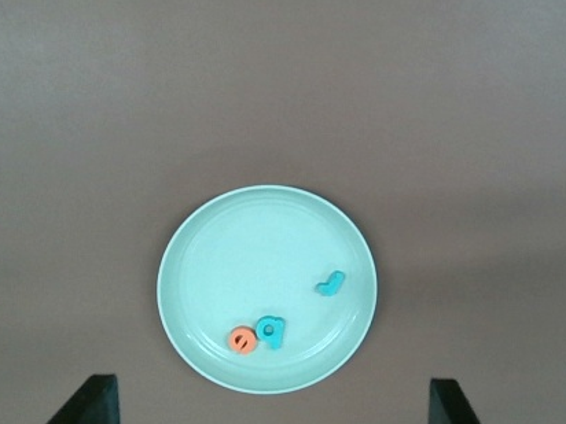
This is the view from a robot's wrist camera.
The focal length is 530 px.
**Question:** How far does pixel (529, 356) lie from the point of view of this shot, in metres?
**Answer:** Depth: 0.530 metres.

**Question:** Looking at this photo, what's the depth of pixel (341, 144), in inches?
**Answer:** About 19.2 inches from the camera.

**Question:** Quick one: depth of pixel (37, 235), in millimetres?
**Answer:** Maybe 496 millimetres.

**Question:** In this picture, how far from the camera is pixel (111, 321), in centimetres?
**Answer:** I'd estimate 51.4 centimetres.

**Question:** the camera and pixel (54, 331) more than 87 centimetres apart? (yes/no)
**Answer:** No

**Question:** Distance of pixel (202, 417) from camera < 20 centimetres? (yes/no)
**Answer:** No

